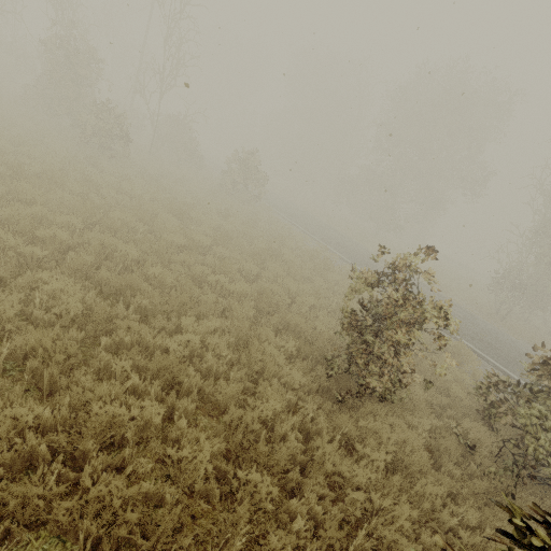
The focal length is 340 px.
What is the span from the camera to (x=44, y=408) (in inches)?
147

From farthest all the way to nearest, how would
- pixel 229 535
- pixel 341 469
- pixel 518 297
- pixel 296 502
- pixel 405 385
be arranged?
pixel 518 297, pixel 405 385, pixel 341 469, pixel 296 502, pixel 229 535

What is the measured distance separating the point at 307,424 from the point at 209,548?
8.34ft

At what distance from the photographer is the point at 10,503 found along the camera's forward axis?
2522 millimetres

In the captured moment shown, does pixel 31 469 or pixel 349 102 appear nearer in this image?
pixel 31 469

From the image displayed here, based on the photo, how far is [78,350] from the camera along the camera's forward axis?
16.6 feet

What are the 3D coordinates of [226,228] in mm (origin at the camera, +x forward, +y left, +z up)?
(14154, 2027, 1854)

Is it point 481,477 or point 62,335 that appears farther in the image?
point 481,477

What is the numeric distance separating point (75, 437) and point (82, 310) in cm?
289

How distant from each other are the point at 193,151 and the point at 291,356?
22932mm

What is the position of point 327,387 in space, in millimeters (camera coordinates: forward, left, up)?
(6743, -1026, -2256)

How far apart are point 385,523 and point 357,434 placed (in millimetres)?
1359

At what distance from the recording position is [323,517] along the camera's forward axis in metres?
3.98

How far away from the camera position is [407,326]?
18.7 ft

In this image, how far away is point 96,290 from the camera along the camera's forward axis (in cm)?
623

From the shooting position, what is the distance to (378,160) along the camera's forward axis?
34.8 metres

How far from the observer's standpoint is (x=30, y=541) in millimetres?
2750

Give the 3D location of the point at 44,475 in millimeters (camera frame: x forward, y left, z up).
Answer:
(3172, 2285, -1978)

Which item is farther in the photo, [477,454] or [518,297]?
[518,297]

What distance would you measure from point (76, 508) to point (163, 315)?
399cm

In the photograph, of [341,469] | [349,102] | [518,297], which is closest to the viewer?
[341,469]

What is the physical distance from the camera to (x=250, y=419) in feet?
14.9
